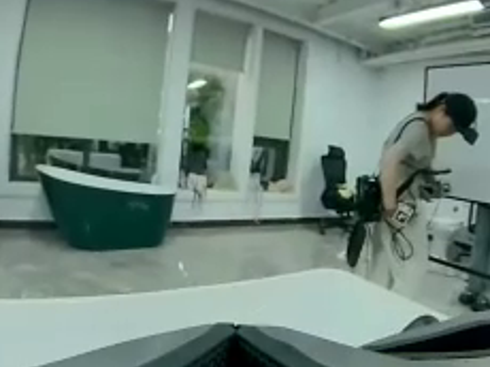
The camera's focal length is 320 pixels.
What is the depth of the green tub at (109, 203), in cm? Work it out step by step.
Real span ≈ 107.4 cm
Edges: (47, 203), (169, 219)
Apparent span = √((169 − 47)² + (219 − 203)²) = 123 px
Distance from the camera = focal length × real span / apparent span = 320 × 107.4 / 123 = 279.4 cm
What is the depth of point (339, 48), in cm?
453.1
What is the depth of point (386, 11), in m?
3.53
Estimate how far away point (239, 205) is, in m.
4.04
